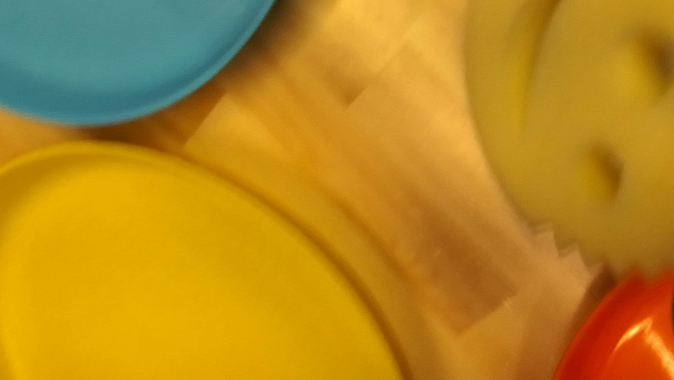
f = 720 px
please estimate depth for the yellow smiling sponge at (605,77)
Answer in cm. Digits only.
19
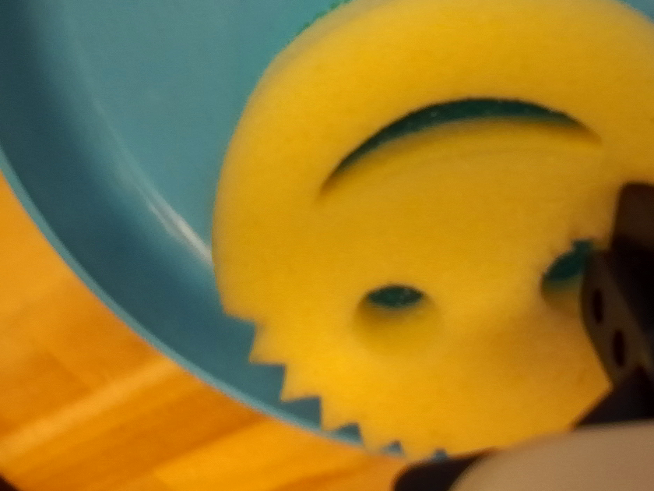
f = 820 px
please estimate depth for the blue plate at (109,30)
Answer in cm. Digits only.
17
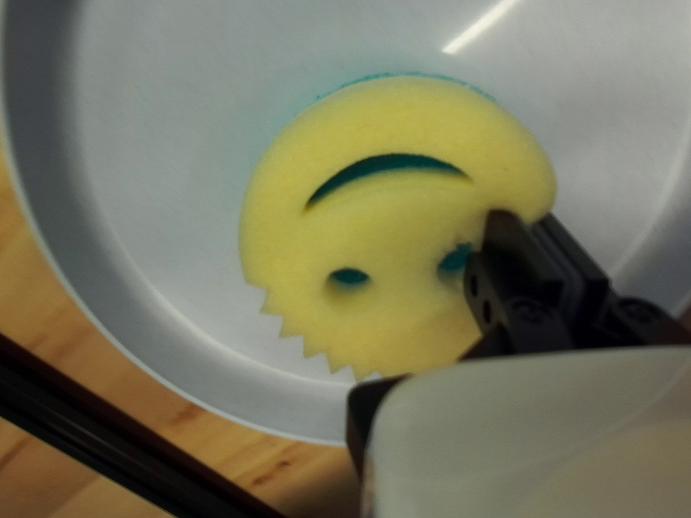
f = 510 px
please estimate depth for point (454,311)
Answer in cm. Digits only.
17
